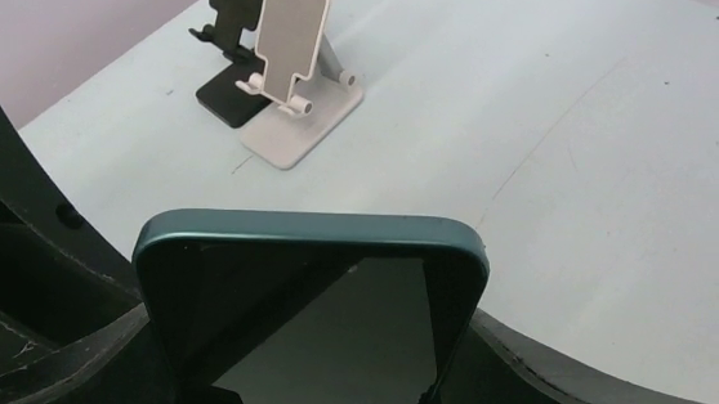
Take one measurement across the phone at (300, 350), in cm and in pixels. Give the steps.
Actual size ~ 6.5 cm
Endpoints: (165, 346), (449, 355)
Size in the image = sqrt((449 - 165)**2 + (355 - 346)**2) = 284 px
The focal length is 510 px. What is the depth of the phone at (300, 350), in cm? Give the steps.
Distance = focal length * actual size / size in the image = 510 * 6.5 / 284 = 11.7 cm
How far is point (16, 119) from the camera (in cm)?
59.2
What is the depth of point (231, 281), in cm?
9.6
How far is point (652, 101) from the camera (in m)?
0.400
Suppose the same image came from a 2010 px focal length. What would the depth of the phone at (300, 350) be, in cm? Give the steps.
Distance = focal length * actual size / size in the image = 2010 * 6.5 / 284 = 46.0 cm
